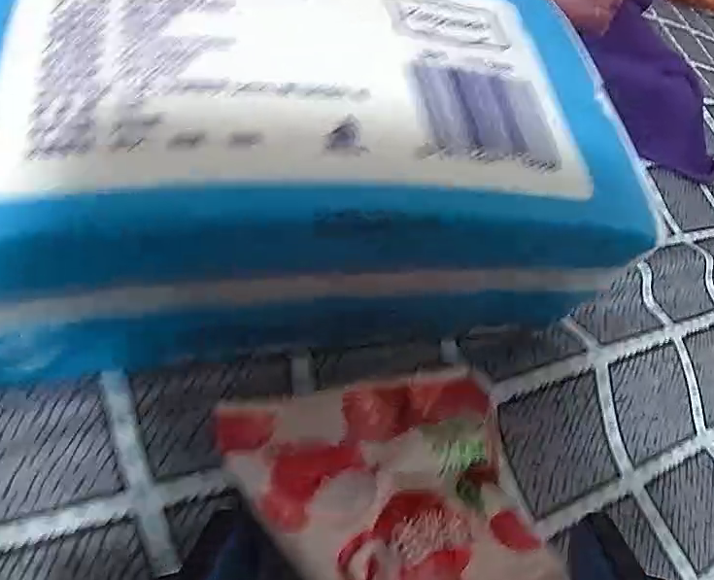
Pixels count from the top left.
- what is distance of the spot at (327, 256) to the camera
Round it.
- Depth: 10 cm.
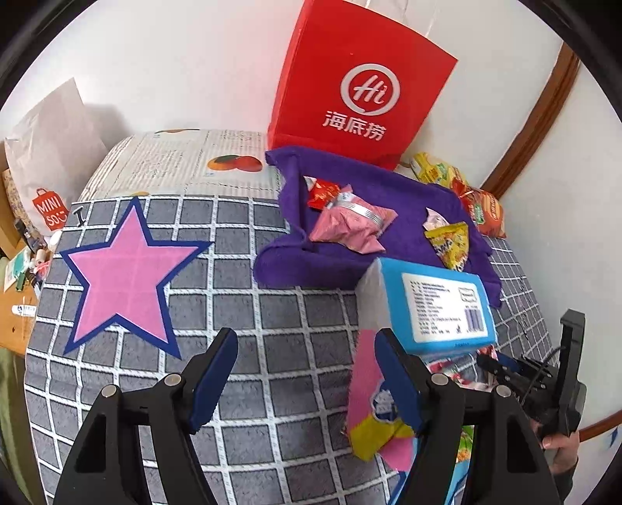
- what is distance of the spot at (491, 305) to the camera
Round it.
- Depth: 31 cm.
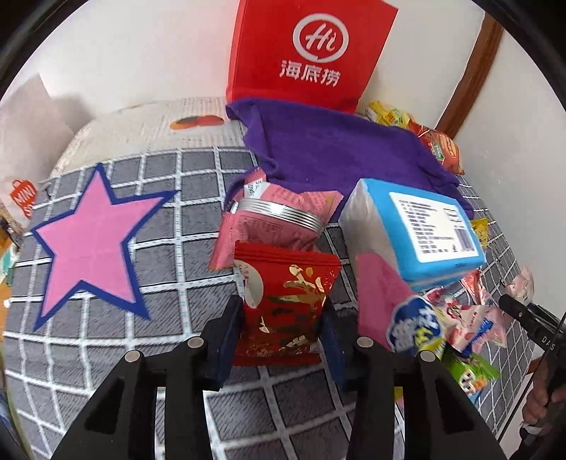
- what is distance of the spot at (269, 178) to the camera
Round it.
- Depth: 16 cm.
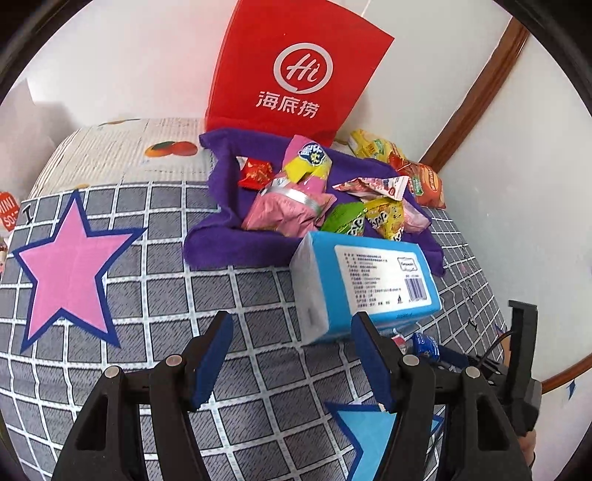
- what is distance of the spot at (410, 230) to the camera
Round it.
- Depth: 34 cm.
